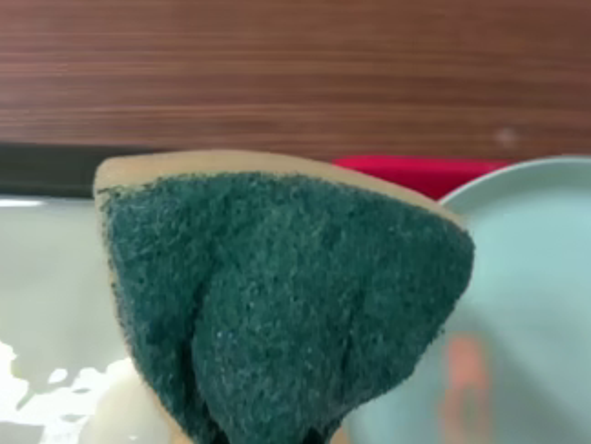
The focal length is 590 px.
[request] Could you tell me the width of the green sponge at (x=292, y=274)? [centimetres] No need to be exact. Just the number.
[reply] 4
[request] Estimate depth: the green sponge at (x=292, y=274). [centimetres] No need to be exact. Just the number.
[reply] 8
